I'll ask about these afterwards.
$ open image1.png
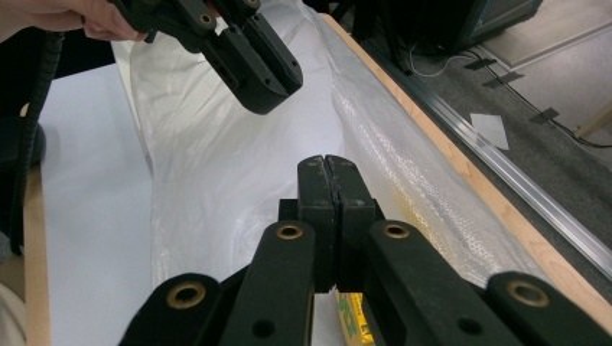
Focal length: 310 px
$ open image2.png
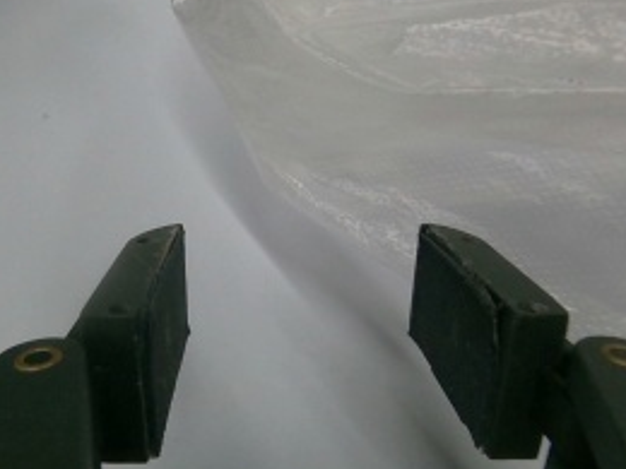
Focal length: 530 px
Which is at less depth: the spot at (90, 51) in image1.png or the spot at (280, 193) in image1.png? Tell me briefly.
The closer one is the spot at (280, 193) in image1.png.
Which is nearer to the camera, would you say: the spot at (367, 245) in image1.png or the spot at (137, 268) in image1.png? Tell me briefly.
The spot at (367, 245) in image1.png sits closer.
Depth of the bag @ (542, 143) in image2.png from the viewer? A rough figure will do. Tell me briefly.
Around 0.15 meters.
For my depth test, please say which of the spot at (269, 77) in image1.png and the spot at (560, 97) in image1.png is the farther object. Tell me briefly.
The spot at (560, 97) in image1.png is further away.
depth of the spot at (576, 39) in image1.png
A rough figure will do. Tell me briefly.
That's 1.67 meters.
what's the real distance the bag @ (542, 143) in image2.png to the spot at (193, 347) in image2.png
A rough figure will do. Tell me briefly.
About 0.11 meters apart.
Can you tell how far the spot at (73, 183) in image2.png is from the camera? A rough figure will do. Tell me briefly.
Maybe 0.18 meters.
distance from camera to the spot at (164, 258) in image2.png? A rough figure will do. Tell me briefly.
I'd estimate 0.09 meters.
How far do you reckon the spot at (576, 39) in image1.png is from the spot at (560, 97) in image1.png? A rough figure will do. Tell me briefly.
Approximately 0.51 meters.
